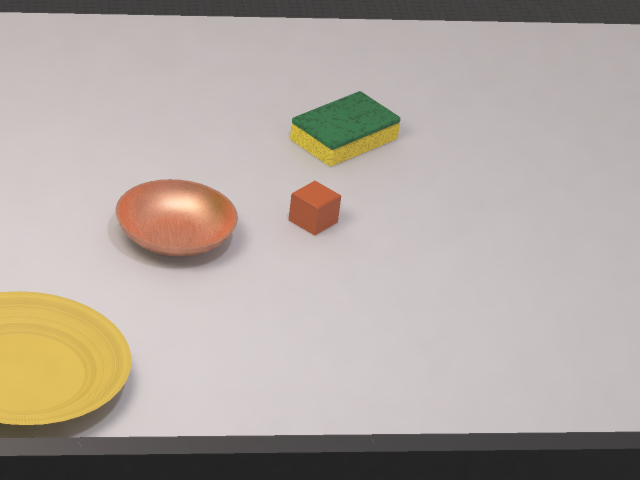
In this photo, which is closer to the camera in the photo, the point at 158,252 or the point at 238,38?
the point at 158,252

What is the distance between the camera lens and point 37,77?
2.508 meters

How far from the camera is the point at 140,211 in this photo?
7.607 feet

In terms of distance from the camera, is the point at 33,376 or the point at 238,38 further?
the point at 238,38

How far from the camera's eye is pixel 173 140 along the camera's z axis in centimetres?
244.0

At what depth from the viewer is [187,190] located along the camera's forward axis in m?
2.337

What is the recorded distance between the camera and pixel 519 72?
261.4 centimetres

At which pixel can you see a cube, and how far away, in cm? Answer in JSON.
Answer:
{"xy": [314, 207], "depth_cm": 231.6}

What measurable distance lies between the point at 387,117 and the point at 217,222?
0.243 meters

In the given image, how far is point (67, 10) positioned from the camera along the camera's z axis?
4.146 m

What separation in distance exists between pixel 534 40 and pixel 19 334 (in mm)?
765

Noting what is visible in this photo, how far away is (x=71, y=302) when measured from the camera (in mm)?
2175

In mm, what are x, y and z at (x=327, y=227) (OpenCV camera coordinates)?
(7, -12, 2342)

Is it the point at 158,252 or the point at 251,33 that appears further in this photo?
the point at 251,33

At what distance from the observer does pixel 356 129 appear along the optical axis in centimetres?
244.2

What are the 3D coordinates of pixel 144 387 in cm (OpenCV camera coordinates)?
(-14.8, 12.5, 212.4)

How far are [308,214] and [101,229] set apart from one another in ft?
0.627

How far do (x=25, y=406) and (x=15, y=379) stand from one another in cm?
3.6
